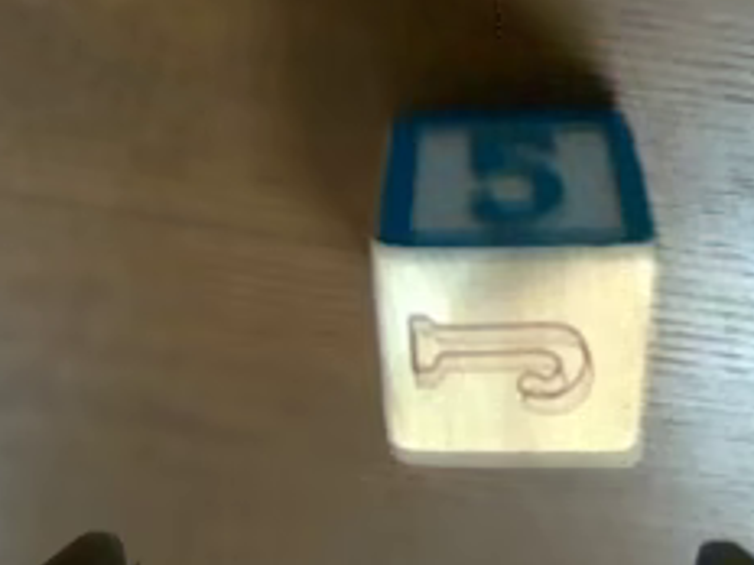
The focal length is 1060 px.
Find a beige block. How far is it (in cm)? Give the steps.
Position in the image: (511, 323)
Endpoints: (385, 355), (645, 355)
Span in pixels = 645 - 385 = 260 px
True span ≈ 2.8 cm
Depth = focal length · true span / span in pixels = 1060 · 2.8 / 260 = 11.4 cm
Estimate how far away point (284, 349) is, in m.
0.16
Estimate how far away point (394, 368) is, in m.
0.12
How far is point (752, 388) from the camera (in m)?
0.16
